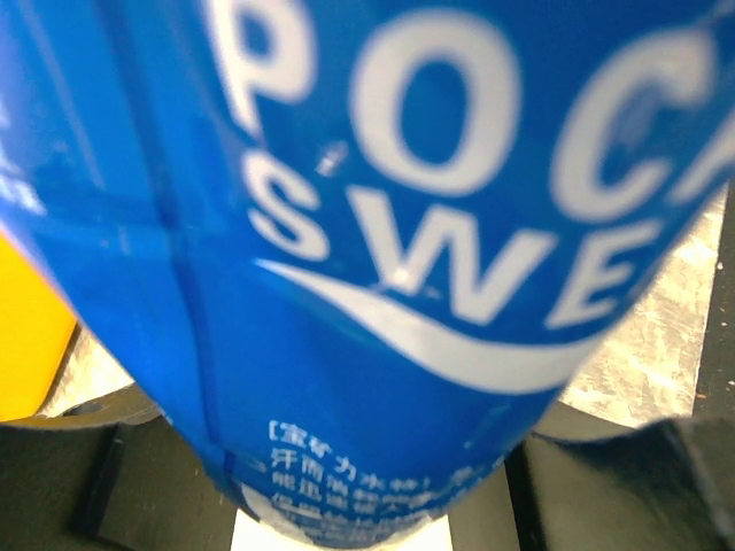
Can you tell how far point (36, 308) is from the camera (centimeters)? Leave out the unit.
30.3
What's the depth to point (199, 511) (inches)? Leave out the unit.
3.6
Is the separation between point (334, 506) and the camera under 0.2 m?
yes
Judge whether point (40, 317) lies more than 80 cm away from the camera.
no
